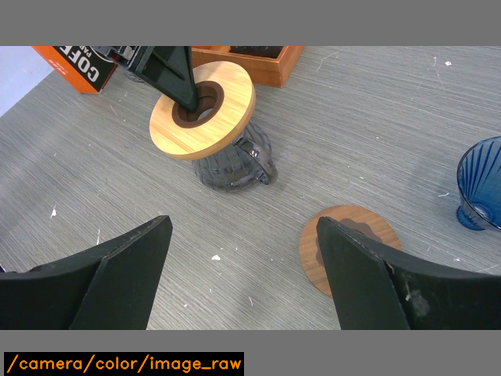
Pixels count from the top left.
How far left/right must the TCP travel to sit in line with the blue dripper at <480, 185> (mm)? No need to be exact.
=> right 235 millimeters
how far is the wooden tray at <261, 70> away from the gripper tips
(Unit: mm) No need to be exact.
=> 318 millimeters
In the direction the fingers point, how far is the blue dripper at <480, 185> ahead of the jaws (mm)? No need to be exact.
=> 83 millimeters
